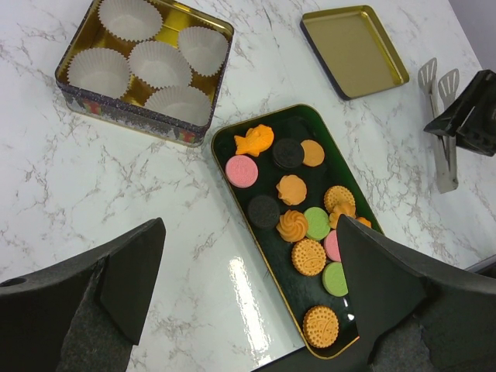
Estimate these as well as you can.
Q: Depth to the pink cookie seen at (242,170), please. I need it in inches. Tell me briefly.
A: About 15.8 in.
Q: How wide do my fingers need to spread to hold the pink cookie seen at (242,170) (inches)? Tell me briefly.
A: About 1.7 in across.
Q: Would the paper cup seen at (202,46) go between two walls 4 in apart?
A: yes
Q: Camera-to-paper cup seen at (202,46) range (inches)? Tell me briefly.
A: The paper cup seen at (202,46) sits about 16.4 in away.
